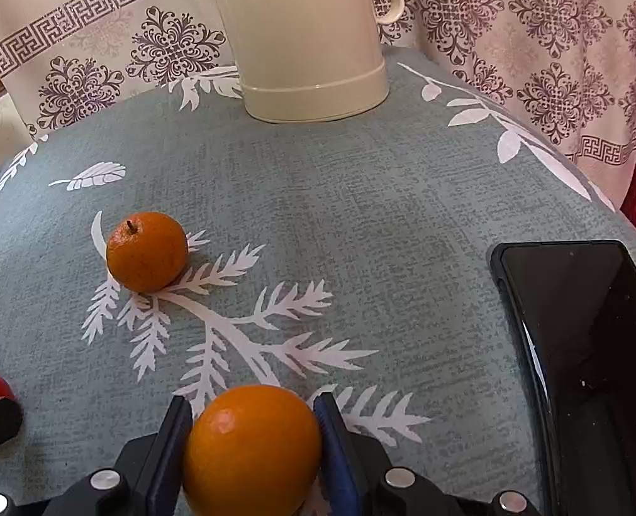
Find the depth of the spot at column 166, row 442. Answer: The spot at column 166, row 442 is at a depth of 8.1 cm.
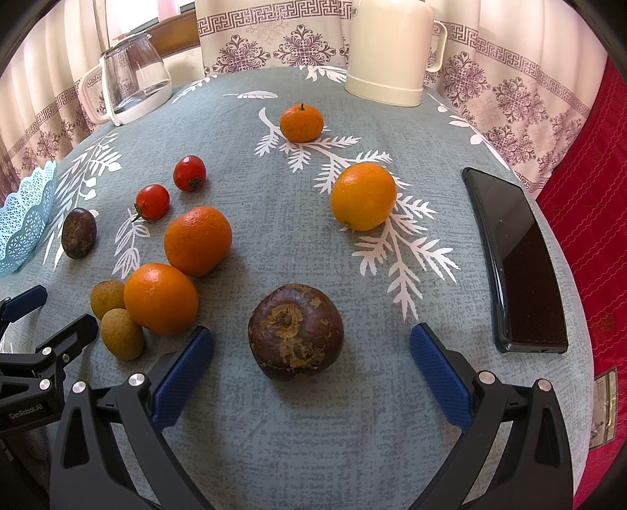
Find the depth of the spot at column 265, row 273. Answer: The spot at column 265, row 273 is at a depth of 12.8 cm.
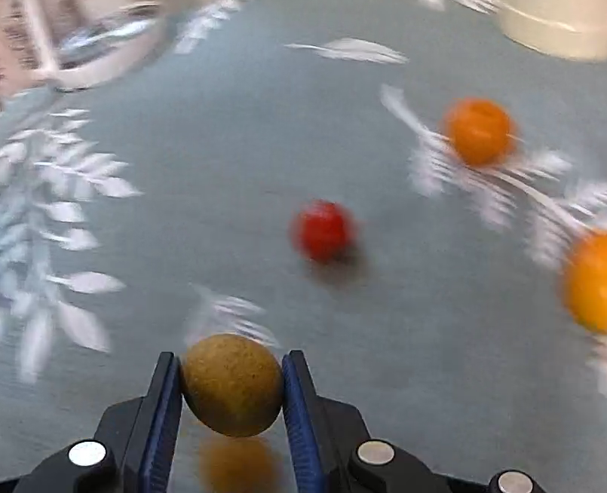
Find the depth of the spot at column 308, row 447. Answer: The spot at column 308, row 447 is at a depth of 8.2 cm.
